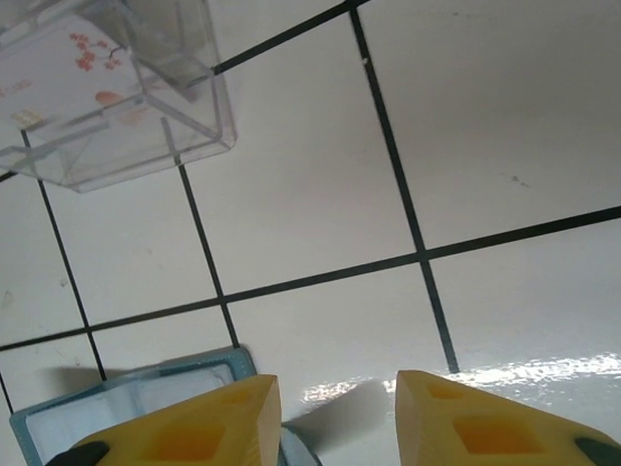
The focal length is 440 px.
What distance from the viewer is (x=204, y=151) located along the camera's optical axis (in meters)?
0.204

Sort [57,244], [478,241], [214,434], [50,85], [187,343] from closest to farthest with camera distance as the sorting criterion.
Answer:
1. [214,434]
2. [478,241]
3. [50,85]
4. [187,343]
5. [57,244]

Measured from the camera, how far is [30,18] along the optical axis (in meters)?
0.235

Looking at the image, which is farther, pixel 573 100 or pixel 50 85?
pixel 50 85

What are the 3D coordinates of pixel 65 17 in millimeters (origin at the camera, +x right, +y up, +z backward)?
(-84, 74, -153)

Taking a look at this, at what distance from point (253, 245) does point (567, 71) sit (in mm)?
139

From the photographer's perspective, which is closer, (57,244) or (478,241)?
(478,241)

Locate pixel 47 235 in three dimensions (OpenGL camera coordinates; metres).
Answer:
(-0.152, -0.002, -0.261)

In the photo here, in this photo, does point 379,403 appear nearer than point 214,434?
No

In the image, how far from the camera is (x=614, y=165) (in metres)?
0.139

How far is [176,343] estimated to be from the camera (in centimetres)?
23.2

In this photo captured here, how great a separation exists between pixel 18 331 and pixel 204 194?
177 mm

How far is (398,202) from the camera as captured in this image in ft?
0.561

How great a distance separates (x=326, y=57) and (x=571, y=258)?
4.62 inches

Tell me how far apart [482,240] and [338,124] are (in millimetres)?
71

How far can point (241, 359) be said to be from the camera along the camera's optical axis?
0.695ft

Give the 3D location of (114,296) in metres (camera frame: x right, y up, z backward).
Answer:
(-0.107, -0.035, -0.245)

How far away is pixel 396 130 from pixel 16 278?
0.828ft

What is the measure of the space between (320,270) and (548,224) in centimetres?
9.0

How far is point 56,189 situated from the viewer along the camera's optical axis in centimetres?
25.1

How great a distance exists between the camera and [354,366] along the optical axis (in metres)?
0.191

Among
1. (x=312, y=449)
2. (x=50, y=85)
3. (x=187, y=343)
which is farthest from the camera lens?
(x=187, y=343)

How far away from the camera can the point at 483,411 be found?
0.227ft
